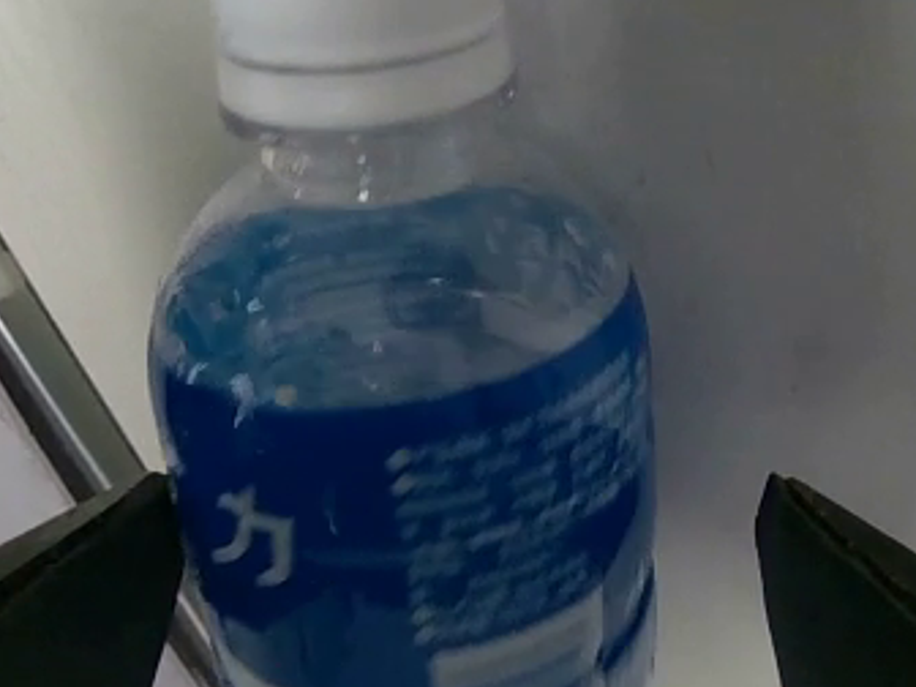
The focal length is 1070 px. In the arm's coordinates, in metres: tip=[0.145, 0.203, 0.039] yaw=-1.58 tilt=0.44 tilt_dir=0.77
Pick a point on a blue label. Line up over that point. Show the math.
Blue label: pixel (426, 582)
Going straight down, the gripper lands at: (470, 497)
Error right in the image ≈ 0.007 m, after correcting for the viewing angle (in raw pixels, the point is left of the landing spot)
Error up in the image ≈ 0.014 m, after correcting for the viewing angle (in raw pixels, the point is below the landing spot)
Image right, in the arm's axes = (cos(yaw), sin(yaw)) = (cos(-1.58), sin(-1.58)) = (-0.009, -1.000)
Image up, in the arm's axes = (-sin(yaw), cos(yaw)) = (1.000, -0.009)
Move = error right * image right + error up * image up = 0.007 * (-0.009, -1.000) + 0.014 * (1.000, -0.009) = (0.014, -0.007) m
New position = tip + move = (0.145, 0.203) + (0.014, -0.007) = (0.159, 0.196) m
Distance to move = sqrt(0.014^2 + (-0.007)^2) = 0.016 m
Lined up to begin with (within 0.02 m)? 0.016 < 0.02, so yes
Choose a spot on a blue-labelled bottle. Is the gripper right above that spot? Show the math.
Blue-labelled bottle: pixel (402, 336)
Going straight down, the gripper lands at: (470, 497)
Error right in the image ≈ 0.002 m
Error up in the image ≈ 0.040 m
Image right, in the arm's axes = (cos(yaw), sin(yaw)) = (cos(-1.58), sin(-1.58)) = (-0.009, -1.000)
Image up, in the arm's axes = (-sin(yaw), cos(yaw)) = (1.000, -0.009)
Move = error right * image right + error up * image up = 0.002 * (-0.009, -1.000) + 0.040 * (1.000, -0.009) = (0.040, -0.002) m
New position = tip + move = (0.145, 0.203) + (0.040, -0.002) = (0.185, 0.201) m
Distance to move = sqrt(0.040^2 + (-0.002)^2) = 0.040 m
Lined up (within 0.02 m)? 0.040 >= 0.02, so no
